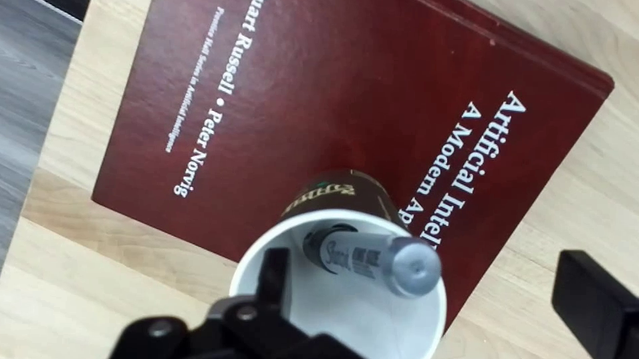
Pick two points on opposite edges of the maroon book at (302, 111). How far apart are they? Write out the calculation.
Real size ~ 24.3 cm
Edge pixels: (134, 60), (543, 185)
Size in pixels = sqrt((543 - 134)**2 + (185 - 60)**2) = 428 px
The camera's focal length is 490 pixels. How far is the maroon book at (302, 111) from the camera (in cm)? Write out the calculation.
Depth = focal length * real size / size in pixels = 490 * 24.3 / 428 = 27.8 cm
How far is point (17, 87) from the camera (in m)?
1.195
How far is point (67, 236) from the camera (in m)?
0.353
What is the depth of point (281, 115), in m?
0.278
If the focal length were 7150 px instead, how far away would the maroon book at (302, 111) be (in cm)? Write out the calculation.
Depth = focal length * real size / size in pixels = 7150 * 24.3 / 428 = 405.9 cm
